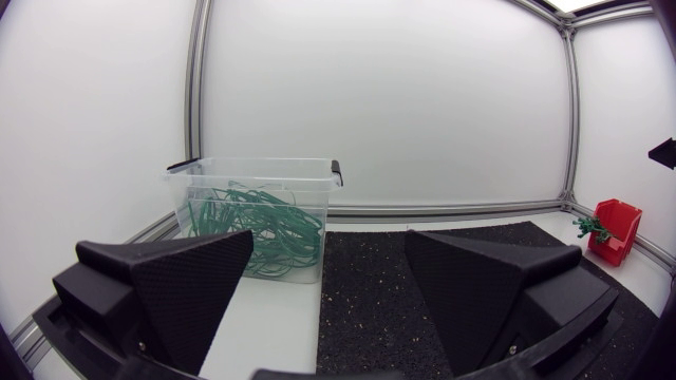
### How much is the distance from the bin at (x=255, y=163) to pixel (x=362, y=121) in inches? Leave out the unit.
11.5

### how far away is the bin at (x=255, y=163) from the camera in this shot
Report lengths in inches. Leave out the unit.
18.7

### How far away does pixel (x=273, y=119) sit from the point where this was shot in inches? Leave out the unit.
23.8

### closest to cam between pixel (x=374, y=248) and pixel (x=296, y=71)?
pixel (x=374, y=248)

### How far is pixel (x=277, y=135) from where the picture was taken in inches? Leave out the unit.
24.1

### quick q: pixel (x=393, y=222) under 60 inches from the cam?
Yes.

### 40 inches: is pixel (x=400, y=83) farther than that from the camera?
No.

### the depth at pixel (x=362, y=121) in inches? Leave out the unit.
23.7

